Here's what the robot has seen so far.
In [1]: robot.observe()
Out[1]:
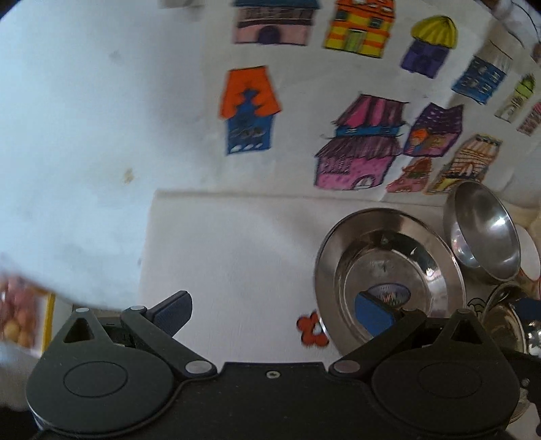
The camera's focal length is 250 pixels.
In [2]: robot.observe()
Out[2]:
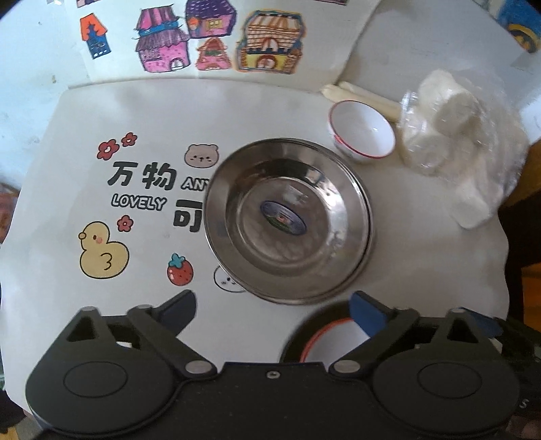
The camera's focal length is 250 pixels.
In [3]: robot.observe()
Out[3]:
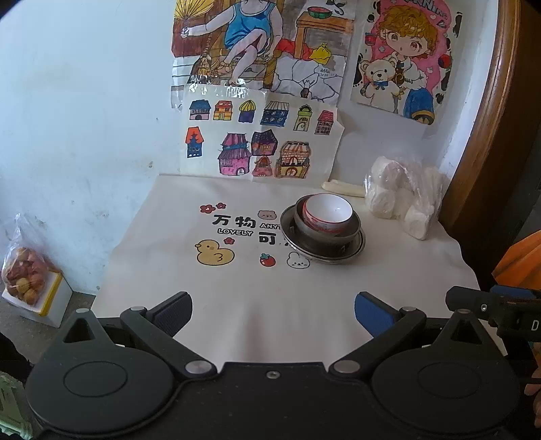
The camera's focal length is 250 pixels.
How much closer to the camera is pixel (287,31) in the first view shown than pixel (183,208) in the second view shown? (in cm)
13.4 cm
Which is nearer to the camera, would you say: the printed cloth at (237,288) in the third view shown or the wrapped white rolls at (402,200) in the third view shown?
the printed cloth
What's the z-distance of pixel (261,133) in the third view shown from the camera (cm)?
approximately 55.1 cm
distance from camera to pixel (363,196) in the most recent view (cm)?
approximately 62.8 cm
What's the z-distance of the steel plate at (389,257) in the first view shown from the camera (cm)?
approximately 22.9 cm
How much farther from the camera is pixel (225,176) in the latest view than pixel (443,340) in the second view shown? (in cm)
55.8 cm
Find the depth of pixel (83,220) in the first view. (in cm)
approximately 27.5 cm
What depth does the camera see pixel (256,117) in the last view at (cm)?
approximately 52.4 cm
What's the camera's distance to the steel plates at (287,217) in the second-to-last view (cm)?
approximately 25.5 cm
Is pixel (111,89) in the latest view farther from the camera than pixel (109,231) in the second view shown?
yes
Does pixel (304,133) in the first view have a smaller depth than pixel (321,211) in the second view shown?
yes
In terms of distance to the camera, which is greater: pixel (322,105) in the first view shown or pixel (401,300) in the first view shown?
pixel (401,300) in the first view shown
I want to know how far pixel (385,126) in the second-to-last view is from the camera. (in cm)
approximately 28.1 cm
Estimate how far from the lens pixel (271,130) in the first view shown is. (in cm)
approximately 18.6 cm
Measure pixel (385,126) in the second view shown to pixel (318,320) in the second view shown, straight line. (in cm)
approximately 25.2 cm
